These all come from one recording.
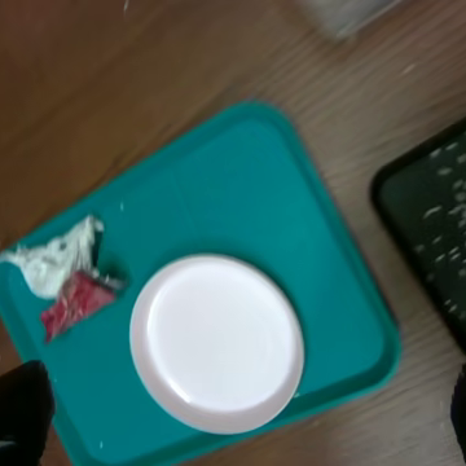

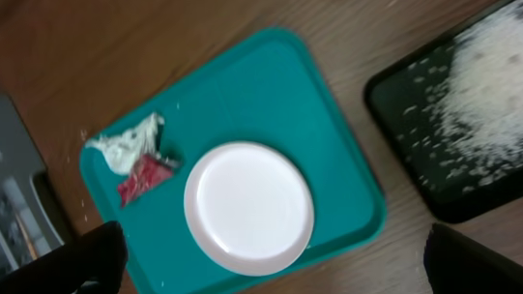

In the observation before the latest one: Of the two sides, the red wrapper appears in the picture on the left.
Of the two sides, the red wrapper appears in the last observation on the left.
